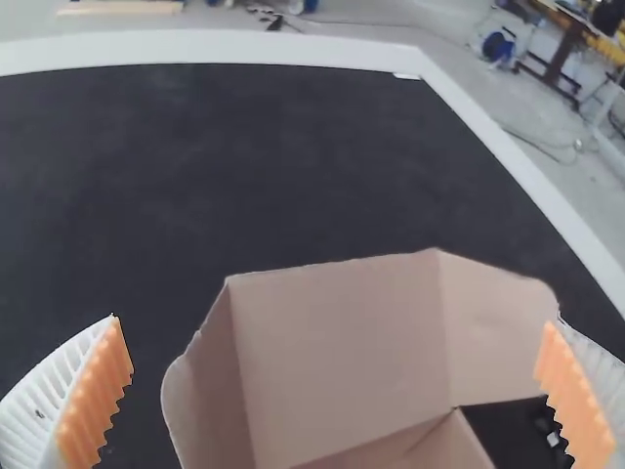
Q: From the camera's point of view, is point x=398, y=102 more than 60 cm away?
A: yep
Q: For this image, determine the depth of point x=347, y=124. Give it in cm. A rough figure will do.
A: 83 cm
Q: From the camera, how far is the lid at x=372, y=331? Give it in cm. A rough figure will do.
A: 35 cm
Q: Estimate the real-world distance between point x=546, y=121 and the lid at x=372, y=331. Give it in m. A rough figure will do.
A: 3.62 m
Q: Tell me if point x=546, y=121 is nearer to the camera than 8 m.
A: yep
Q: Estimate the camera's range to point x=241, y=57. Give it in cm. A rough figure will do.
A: 91 cm
